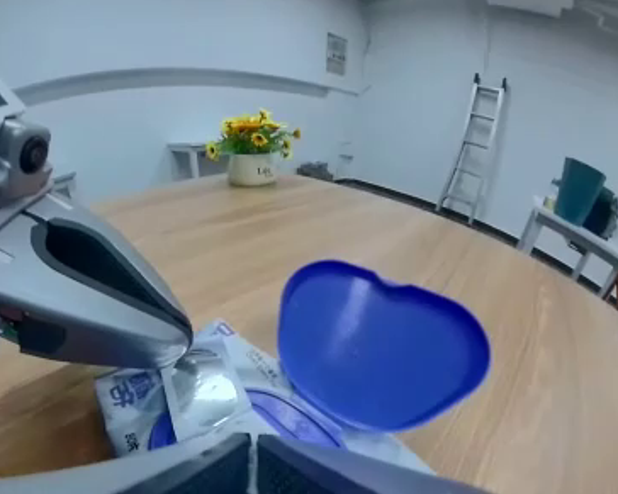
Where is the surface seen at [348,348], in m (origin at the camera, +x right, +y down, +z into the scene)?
(0.022, 0.051, 0.124)

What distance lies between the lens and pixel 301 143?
3.534 m

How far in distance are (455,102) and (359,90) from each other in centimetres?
142.1

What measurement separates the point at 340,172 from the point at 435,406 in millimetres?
4456

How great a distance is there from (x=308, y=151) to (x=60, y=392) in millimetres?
3854

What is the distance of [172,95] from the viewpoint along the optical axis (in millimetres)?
2134

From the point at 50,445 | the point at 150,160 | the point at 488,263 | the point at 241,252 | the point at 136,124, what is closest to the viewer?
the point at 50,445

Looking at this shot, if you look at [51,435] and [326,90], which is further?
[326,90]

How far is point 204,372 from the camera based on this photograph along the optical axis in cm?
11.8

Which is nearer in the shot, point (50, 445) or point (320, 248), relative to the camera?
point (50, 445)

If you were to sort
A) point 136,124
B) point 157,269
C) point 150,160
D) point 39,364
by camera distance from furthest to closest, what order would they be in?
point 150,160 → point 136,124 → point 157,269 → point 39,364

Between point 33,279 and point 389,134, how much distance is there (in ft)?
14.290

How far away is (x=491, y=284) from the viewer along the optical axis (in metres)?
0.314

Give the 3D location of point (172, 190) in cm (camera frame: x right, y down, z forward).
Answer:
(-33.1, -15.2, 58.5)

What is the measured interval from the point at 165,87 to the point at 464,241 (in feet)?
8.868

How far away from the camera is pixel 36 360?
117 millimetres

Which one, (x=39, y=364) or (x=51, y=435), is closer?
(x=51, y=435)

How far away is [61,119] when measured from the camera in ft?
4.854

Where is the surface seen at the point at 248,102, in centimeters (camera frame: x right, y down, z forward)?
(-61.3, -164.9, 275.3)

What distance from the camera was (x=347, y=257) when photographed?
323mm

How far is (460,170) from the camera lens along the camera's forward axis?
128.66 inches

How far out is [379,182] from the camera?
4.157 metres

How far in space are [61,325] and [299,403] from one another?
0.361 feet
